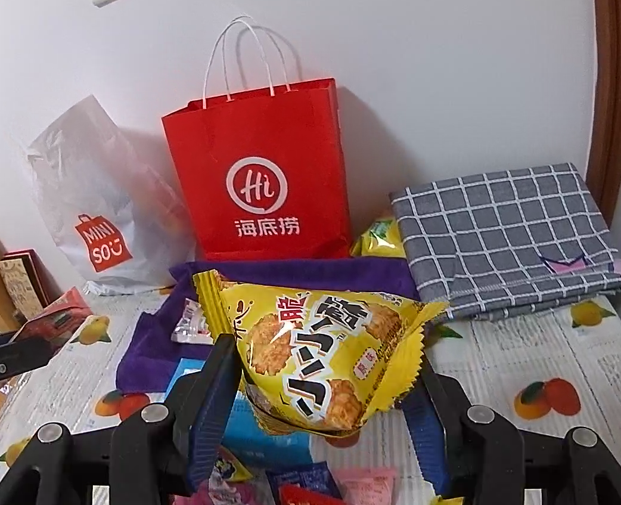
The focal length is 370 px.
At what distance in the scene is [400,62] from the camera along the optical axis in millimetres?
476

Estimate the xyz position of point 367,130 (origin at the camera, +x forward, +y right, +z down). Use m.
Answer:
(0.541, 0.087, -0.188)

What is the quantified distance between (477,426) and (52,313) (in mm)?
222

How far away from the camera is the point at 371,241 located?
1.748 ft

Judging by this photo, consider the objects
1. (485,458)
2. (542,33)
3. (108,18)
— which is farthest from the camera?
(108,18)

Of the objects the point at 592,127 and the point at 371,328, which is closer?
the point at 371,328

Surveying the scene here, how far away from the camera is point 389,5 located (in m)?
0.427

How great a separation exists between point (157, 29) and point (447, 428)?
61.6 cm

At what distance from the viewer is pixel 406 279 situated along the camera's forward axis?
1.532ft

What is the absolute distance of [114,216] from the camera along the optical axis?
1.586ft

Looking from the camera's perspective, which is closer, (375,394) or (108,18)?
(375,394)

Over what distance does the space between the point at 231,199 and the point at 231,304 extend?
40.8cm

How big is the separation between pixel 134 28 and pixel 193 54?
120 millimetres

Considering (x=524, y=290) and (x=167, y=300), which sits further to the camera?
(x=167, y=300)

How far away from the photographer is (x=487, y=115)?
0.502 meters

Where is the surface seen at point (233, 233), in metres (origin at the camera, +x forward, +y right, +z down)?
(0.534, -0.113, -0.028)

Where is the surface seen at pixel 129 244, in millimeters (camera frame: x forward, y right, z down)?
(512, -275, -11)

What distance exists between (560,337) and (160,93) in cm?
68.4

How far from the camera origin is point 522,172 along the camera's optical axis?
0.512 meters

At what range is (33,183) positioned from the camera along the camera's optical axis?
454mm

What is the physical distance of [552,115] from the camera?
0.482m

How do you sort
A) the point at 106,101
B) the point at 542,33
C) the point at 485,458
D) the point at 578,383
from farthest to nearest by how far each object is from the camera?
1. the point at 106,101
2. the point at 542,33
3. the point at 578,383
4. the point at 485,458

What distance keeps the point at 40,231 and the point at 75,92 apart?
0.378m
